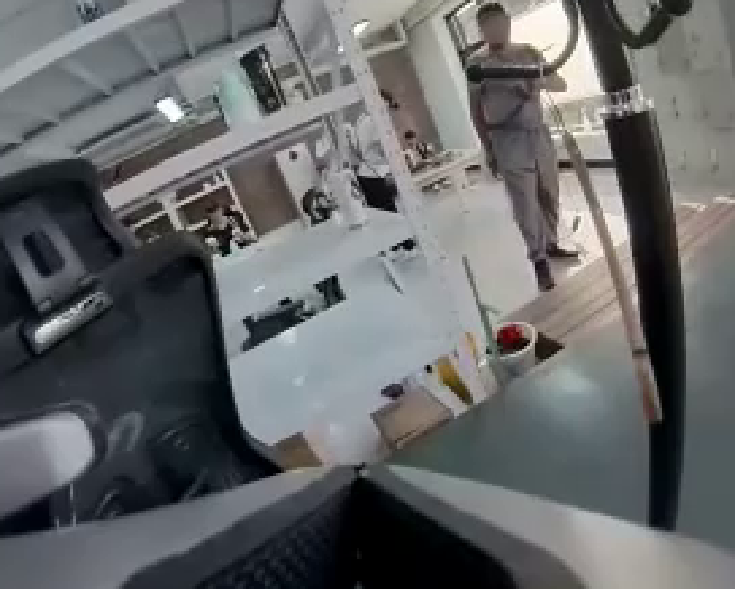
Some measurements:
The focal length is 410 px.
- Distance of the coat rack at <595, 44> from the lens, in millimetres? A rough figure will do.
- 312 millimeters
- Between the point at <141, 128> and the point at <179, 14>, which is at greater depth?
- the point at <141, 128>
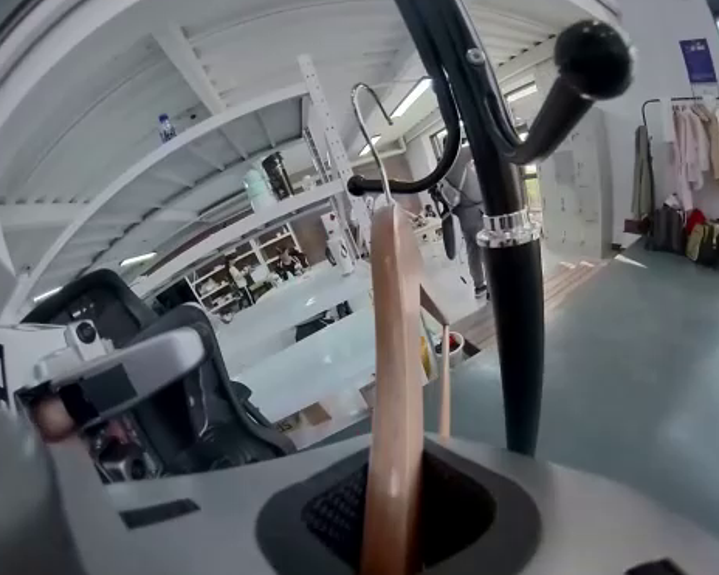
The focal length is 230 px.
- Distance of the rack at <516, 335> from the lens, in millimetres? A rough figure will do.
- 183 millimeters
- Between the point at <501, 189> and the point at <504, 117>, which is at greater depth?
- the point at <501, 189>
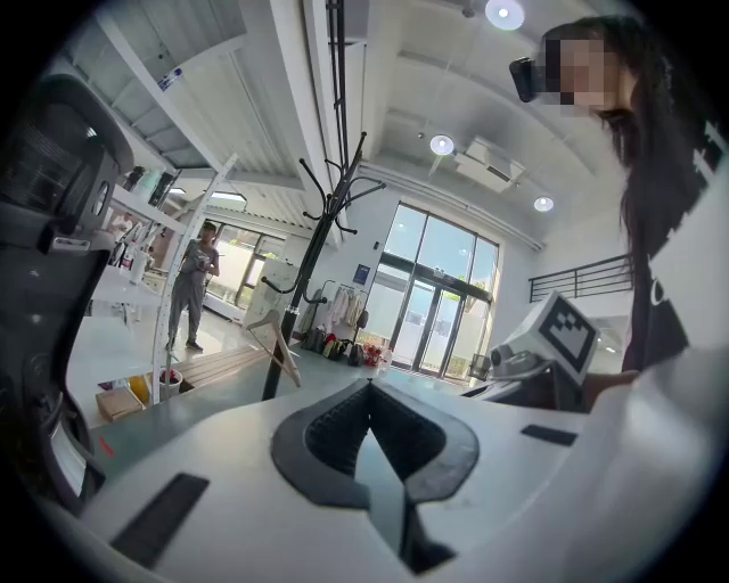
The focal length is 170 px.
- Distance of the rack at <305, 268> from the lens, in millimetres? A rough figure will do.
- 605 millimeters
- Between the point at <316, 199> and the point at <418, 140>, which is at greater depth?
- the point at <418, 140>
